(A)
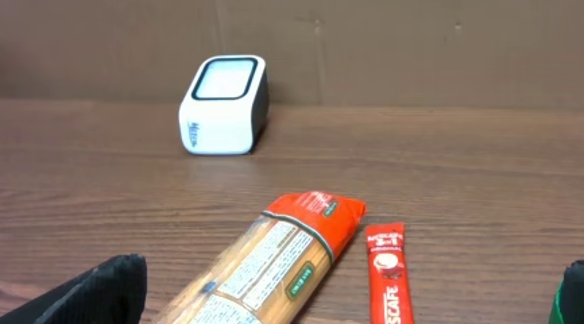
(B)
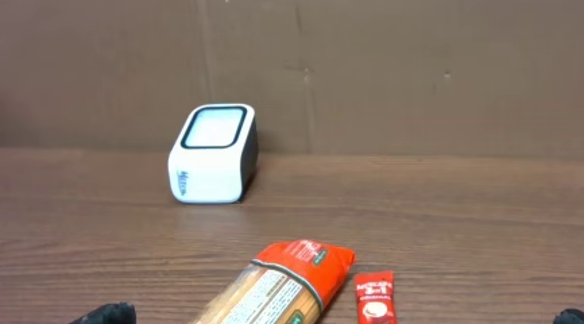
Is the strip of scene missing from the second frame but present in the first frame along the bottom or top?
bottom
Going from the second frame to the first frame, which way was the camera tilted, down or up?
down
